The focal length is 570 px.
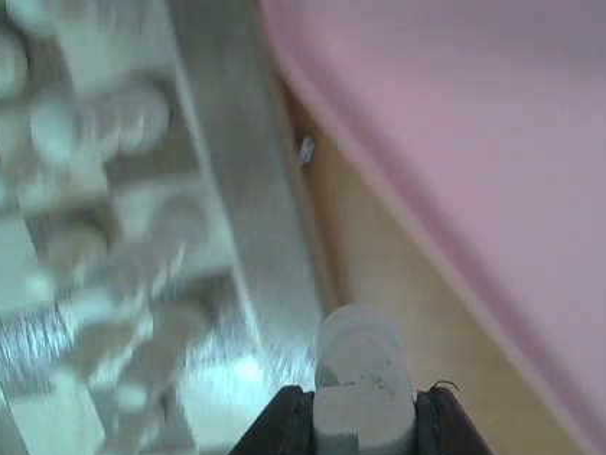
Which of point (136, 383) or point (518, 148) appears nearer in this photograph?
point (136, 383)

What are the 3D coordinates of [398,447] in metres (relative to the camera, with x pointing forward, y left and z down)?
(0.075, -0.013, 0.029)

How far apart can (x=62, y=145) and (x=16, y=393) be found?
0.115 metres

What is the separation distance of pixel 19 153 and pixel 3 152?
0.043 ft

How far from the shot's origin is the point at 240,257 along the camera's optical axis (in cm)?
17.9

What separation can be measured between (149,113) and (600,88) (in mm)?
137

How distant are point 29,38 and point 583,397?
21.6 cm

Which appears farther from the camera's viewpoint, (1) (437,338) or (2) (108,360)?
(1) (437,338)

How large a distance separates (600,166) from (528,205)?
26 millimetres

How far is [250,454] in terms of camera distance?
69 millimetres

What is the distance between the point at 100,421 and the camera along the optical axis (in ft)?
0.659

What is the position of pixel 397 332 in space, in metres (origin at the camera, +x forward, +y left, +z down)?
(0.104, -0.018, 0.019)

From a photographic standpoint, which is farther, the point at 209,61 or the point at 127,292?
the point at 209,61

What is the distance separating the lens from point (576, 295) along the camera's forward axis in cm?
18.9

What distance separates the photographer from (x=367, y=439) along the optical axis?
7.5cm

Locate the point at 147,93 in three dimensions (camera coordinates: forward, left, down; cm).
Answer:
(16.2, 4.3, -3.8)

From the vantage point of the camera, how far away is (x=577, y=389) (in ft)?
0.644

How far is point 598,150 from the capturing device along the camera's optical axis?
0.175m

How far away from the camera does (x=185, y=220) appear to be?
6.79 inches

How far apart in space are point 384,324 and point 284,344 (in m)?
0.087

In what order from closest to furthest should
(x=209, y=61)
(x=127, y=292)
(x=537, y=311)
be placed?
(x=127, y=292) < (x=209, y=61) < (x=537, y=311)

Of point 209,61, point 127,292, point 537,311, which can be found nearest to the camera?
point 127,292

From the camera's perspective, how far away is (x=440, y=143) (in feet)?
0.596
